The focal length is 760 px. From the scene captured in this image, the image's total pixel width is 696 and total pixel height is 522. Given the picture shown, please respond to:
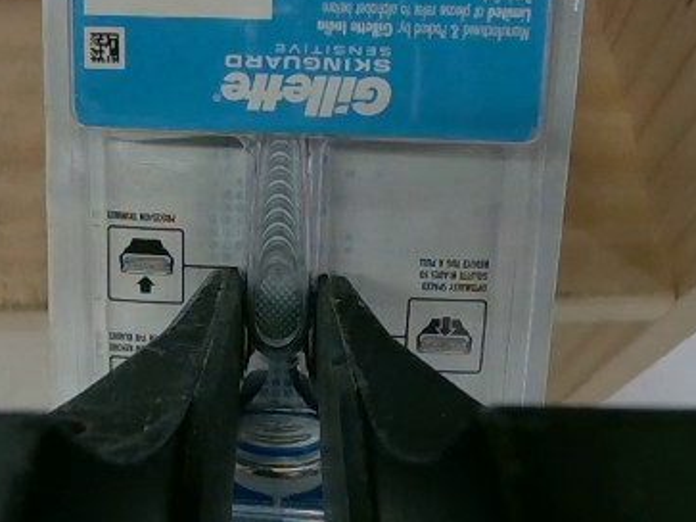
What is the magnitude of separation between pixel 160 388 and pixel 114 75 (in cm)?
6.4

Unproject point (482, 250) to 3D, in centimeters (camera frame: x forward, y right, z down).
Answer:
(15.1, 2.6, -0.2)

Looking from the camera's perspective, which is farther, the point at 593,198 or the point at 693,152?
the point at 593,198

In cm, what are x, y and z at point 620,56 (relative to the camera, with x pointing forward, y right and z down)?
(20.9, 7.5, -5.6)

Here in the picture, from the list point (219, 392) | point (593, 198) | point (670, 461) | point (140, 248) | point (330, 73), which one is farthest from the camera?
point (593, 198)

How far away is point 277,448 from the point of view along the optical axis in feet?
0.50

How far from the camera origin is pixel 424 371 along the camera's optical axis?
0.312 feet

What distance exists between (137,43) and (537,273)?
0.09 meters

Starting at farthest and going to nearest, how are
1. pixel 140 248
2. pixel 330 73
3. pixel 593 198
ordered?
pixel 593 198, pixel 140 248, pixel 330 73

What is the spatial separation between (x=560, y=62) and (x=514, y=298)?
0.156 feet

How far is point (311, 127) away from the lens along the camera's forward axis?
0.13m

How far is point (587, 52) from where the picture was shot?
21.6 centimetres

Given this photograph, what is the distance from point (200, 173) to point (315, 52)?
0.04m

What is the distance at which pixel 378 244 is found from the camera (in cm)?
15.0

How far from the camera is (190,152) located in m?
0.14

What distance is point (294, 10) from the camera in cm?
12.2

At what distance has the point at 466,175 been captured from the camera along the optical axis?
0.480ft

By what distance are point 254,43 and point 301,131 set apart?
1.7 centimetres

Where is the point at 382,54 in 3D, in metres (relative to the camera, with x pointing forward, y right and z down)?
(0.126, 0.006, -0.035)

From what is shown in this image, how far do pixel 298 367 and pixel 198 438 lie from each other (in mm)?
80

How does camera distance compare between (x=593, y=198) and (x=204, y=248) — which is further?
(x=593, y=198)

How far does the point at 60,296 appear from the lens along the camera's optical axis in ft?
0.49

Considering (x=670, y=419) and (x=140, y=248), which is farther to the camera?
(x=140, y=248)
